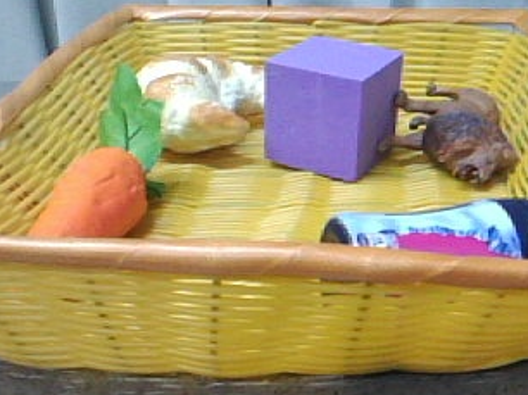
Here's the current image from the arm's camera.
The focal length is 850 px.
If the robot exchanged the positions of the small bottle at x=509, y=228 and the toy carrot at x=99, y=199, would the toy carrot at x=99, y=199 appear on the left or right of the small bottle at x=509, y=228? Answer: right
To bring the camera into contact with one of the purple block at x=333, y=87 or the small bottle at x=509, y=228, which needs more travel? Answer: the purple block
Is the toy carrot at x=99, y=199 closer to the image's left edge than to its right edge? Answer: yes
Cropping away the upper part of the picture bit by bit, which of the toy carrot at x=99, y=199 or the purple block at x=333, y=87 is the last to remain? Answer: the toy carrot
Compared with the purple block at x=333, y=87, does the small bottle at x=509, y=228 need the focus ring turned more toward infinity? Answer: no
If the image were rotated 180 degrees in its own plane, which side of the small bottle at x=509, y=228 would the purple block at x=333, y=87 be on, right or left? Answer: right
